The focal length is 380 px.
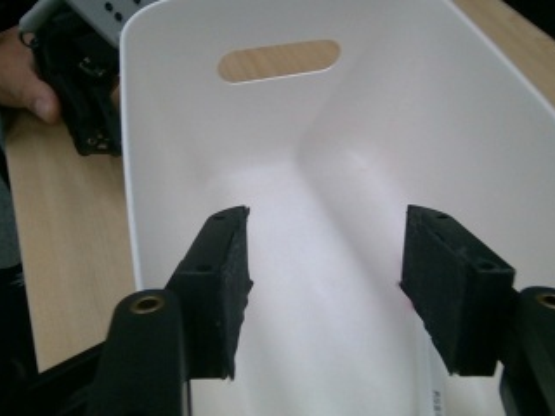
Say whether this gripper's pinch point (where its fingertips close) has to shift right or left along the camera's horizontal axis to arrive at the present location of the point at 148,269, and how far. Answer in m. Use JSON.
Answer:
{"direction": "left", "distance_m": 0.051}

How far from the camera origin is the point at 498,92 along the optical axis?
0.187 m

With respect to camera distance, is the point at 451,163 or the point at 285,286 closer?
the point at 451,163

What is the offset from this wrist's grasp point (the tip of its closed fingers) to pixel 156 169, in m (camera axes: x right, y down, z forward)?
(-0.077, -0.027, 0.090)

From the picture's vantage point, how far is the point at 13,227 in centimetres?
103.1

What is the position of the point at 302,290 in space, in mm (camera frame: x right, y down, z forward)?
(18, 58, 267)

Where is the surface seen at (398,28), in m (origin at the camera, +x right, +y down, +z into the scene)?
(0.077, -0.114, 0.236)

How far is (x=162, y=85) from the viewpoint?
227 mm

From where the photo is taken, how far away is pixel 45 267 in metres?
0.277

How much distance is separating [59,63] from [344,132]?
21.0 centimetres

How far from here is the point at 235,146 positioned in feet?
0.967

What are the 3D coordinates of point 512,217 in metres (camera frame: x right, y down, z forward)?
(0.127, 0.005, 0.198)

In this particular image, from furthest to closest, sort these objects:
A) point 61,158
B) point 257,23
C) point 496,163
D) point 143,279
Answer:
point 61,158 → point 257,23 → point 496,163 → point 143,279

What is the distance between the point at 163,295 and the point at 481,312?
0.060 meters

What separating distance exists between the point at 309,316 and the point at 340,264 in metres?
0.046

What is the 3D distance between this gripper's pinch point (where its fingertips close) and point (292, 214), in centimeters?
18.6

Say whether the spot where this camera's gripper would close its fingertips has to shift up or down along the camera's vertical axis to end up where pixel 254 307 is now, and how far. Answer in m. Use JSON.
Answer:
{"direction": "down", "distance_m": 0.062}

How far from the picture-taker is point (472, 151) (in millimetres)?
216

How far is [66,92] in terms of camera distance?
0.849ft

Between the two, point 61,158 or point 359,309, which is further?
point 61,158

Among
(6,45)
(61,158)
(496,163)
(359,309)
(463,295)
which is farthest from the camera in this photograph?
(61,158)

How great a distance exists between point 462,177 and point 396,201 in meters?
0.072

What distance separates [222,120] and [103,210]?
121 millimetres

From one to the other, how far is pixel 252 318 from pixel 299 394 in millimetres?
56

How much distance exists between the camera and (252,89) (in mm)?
259

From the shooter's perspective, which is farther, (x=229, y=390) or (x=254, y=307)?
(x=254, y=307)

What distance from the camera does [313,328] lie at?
0.831 ft
